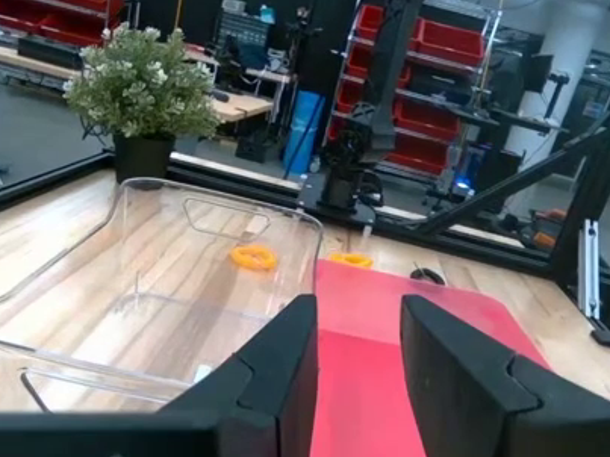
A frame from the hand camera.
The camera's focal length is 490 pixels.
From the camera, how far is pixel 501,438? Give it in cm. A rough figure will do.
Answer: Its depth is about 6 cm.
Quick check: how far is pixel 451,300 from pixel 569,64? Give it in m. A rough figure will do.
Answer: The distance is about 4.26 m.
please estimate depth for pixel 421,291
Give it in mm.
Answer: It's roughly 467 mm from the lens.
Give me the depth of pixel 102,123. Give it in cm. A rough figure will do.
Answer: I'd estimate 68 cm.
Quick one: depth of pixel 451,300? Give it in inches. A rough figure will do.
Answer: Pixel 451,300 sits about 18 in away.
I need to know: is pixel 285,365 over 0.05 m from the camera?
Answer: Yep
